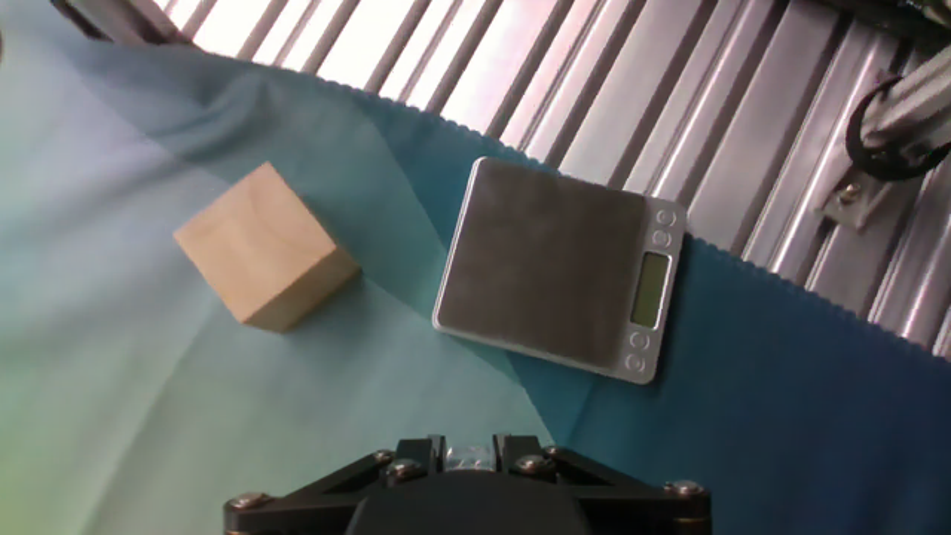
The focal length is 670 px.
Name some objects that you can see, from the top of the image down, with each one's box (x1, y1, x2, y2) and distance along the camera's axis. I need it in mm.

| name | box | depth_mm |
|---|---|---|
| blue cloth | [62, 42, 951, 534] | 367 |
| silver digital scale | [432, 158, 687, 383] | 373 |
| wooden cube | [174, 163, 360, 331] | 336 |

